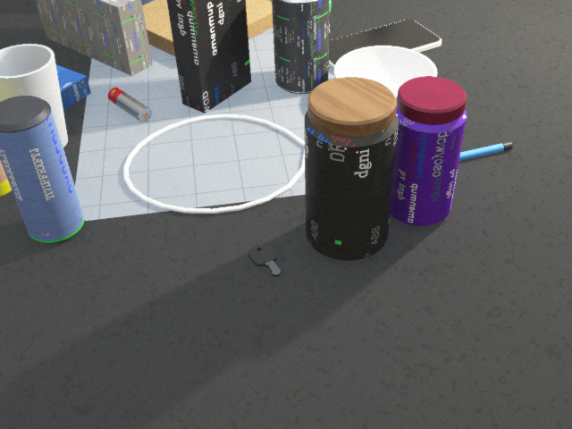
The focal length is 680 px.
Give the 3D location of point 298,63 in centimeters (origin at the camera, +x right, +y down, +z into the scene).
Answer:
(1.5, -17.7, 79.6)

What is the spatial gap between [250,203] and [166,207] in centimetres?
8.3

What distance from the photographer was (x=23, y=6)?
104.2 centimetres

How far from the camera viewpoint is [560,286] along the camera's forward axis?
583mm

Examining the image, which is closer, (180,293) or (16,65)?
(180,293)

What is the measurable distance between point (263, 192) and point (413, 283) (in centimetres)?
18.5

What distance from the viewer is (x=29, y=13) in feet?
3.35

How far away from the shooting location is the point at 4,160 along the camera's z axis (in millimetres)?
577

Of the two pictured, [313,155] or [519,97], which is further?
[519,97]

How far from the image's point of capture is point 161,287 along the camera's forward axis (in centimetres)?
59.6

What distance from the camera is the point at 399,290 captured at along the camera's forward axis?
0.58 metres

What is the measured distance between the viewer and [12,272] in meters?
0.62

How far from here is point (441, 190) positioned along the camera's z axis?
0.61 metres

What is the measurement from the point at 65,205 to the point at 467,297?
36.6 centimetres

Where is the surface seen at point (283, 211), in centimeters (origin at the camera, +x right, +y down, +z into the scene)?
(-0.2, -0.3, 66.7)

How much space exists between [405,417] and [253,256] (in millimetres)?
202

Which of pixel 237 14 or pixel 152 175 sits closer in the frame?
pixel 152 175
